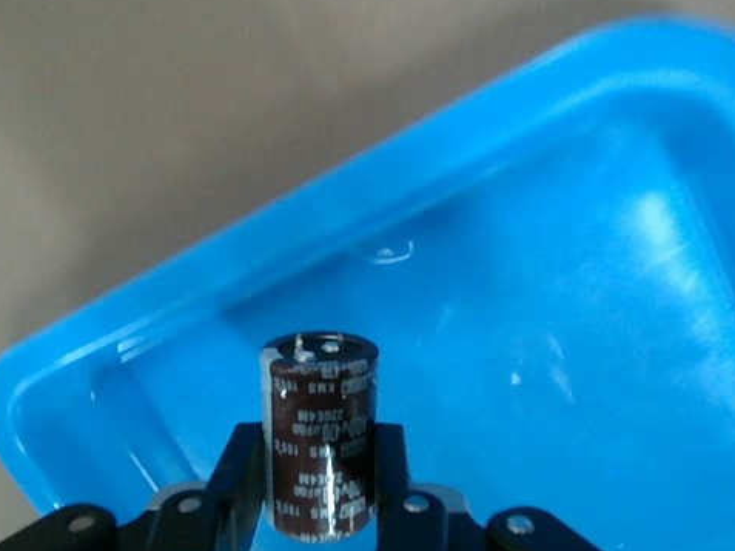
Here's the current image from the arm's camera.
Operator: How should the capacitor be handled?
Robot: Grip its body, avoid the terminals
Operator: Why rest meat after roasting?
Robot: Resting lets the juices settle so less runs out when it is cut.
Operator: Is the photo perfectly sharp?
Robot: No, it's a bit soft
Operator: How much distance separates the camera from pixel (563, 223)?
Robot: ~6.7 inches
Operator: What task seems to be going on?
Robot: A gripper is picking up or placing a capacitor at a blue tray.
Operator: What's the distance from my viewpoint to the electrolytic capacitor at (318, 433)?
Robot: ~5.7 inches
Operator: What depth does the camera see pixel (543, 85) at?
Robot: ~5.2 inches
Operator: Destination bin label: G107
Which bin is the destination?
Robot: Bin G107
